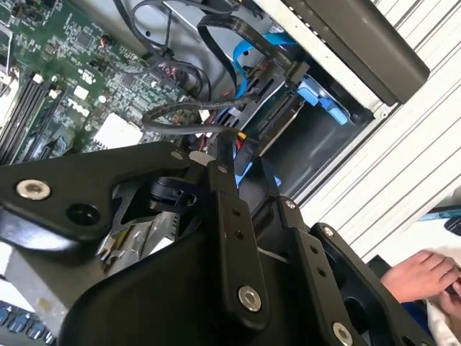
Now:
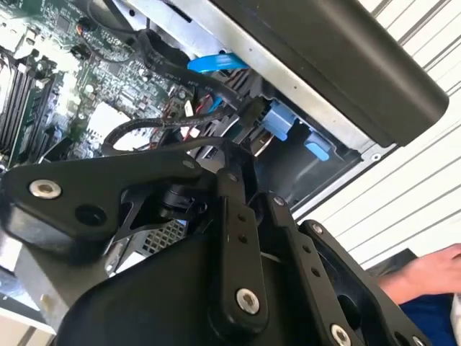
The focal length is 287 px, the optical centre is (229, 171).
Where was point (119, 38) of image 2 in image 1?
[136, 53]
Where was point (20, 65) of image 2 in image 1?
[36, 76]
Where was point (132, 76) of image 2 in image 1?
[144, 87]
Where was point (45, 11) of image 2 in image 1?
[67, 29]
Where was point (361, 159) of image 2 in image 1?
[374, 117]
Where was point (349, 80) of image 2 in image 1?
[365, 51]
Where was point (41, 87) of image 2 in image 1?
[54, 97]
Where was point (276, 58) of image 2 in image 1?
[313, 33]
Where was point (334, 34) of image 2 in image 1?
[354, 17]
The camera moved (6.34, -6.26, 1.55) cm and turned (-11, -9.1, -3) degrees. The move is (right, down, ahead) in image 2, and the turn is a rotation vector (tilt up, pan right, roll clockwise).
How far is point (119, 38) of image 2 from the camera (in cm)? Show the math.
Same point in image 1: (136, 53)
Lens distortion: small
Without the rotation = (136, 53) rotated by (11, 9.1, 3) degrees = (185, -16)
Disparity in x = 185 - 119 = 66 px
Pixels from centre = 185 - 229 = -44 px
Depth = (focal length * move right - pixels from centre * move ahead) / disparity = (287 * 6.34 - (-44) * 1.55) / 66 = (1819.58 - (-68.2)) / 66 = 1887.78 / 66 = 28.6 cm
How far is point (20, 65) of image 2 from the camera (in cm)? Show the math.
Same point in image 1: (36, 76)
Lens distortion: small
Without the rotation = (36, 76) rotated by (11, 9.1, 3) degrees = (90, 13)
Disparity in x = 90 - 20 = 70 px
Pixels from centre = 90 - 229 = -139 px
Depth = (focal length * move right - pixels from centre * move ahead) / disparity = (287 * 6.34 - (-139) * 1.55) / 70 = (1819.58 - (-215.45)) / 70 = 2035.03 / 70 = 29.1 cm
